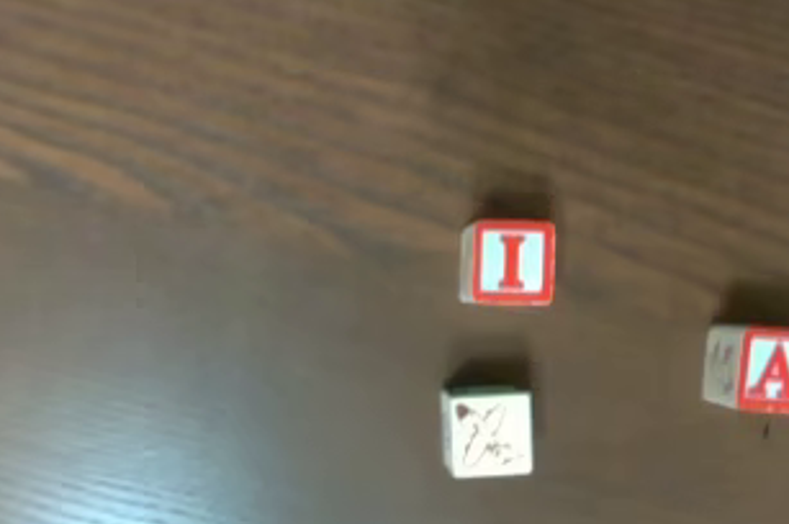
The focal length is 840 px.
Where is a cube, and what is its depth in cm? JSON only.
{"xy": [762, 366], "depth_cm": 30.7}
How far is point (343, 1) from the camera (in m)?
0.33
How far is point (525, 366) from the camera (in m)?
0.34
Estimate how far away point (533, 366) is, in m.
0.34
